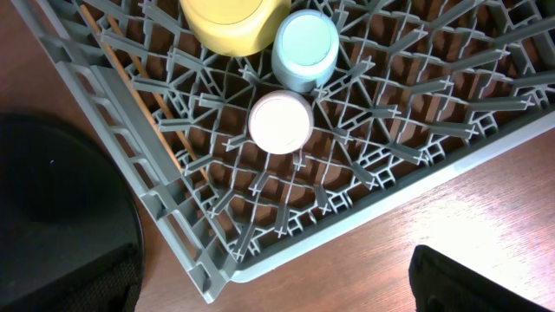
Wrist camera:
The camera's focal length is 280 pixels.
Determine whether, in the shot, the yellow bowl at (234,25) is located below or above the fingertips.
Above
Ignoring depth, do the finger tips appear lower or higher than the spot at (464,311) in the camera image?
Higher
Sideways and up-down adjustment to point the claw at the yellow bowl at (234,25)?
Left by 40 millimetres, then up by 73 millimetres
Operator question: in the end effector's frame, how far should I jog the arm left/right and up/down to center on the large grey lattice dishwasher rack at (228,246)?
Left by 65 millimetres, then down by 204 millimetres
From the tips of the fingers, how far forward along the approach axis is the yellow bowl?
224 millimetres
